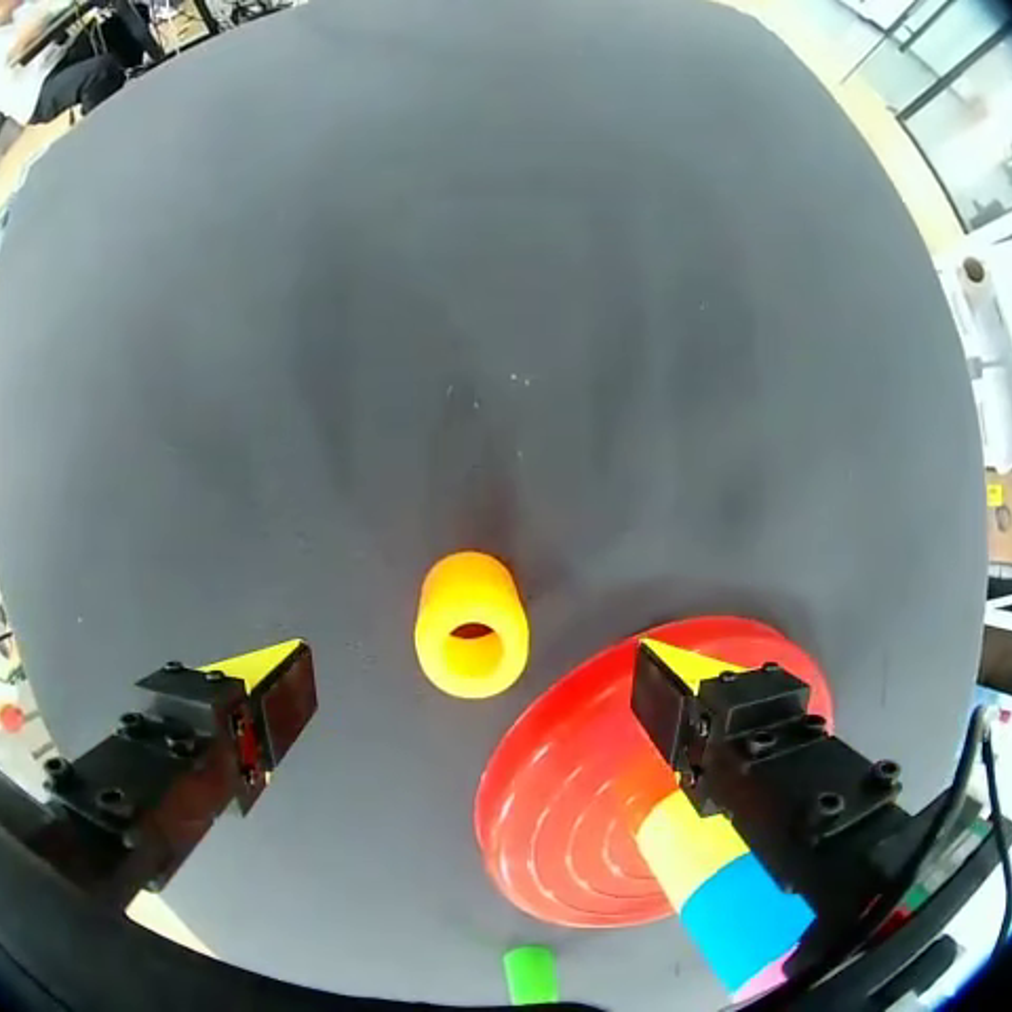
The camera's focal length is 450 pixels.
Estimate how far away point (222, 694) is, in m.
0.064
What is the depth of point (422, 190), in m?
0.148
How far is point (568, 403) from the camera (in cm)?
15.2
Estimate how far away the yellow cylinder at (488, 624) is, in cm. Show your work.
Real span ~ 2.6 cm
Opposite edges: (416, 624), (528, 624)
Span in pixels = 528 - 416 = 112 px
Distance = focal length * real span / span in pixels = 450 * 2.6 / 112 = 10.4 cm
